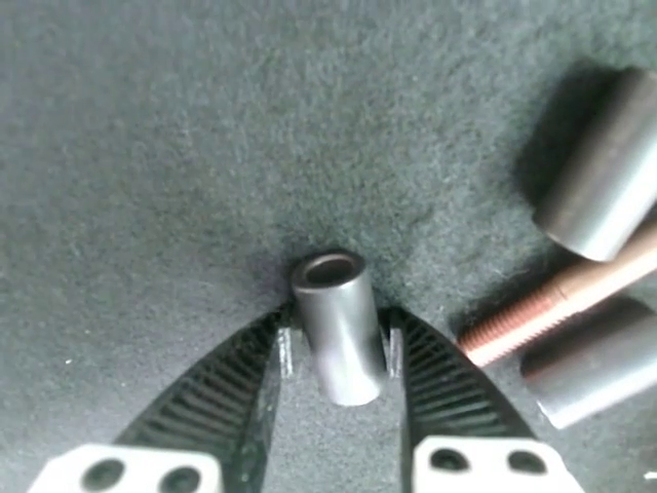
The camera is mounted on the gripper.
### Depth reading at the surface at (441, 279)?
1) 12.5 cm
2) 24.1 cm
1)

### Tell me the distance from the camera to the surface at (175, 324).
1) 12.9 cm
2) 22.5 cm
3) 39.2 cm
1)

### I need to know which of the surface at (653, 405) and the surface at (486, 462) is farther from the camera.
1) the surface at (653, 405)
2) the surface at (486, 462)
1)

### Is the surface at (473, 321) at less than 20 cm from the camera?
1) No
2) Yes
2)

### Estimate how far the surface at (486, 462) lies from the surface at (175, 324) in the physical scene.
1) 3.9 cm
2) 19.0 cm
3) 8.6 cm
3)

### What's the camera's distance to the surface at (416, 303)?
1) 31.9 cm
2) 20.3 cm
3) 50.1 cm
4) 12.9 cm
4)

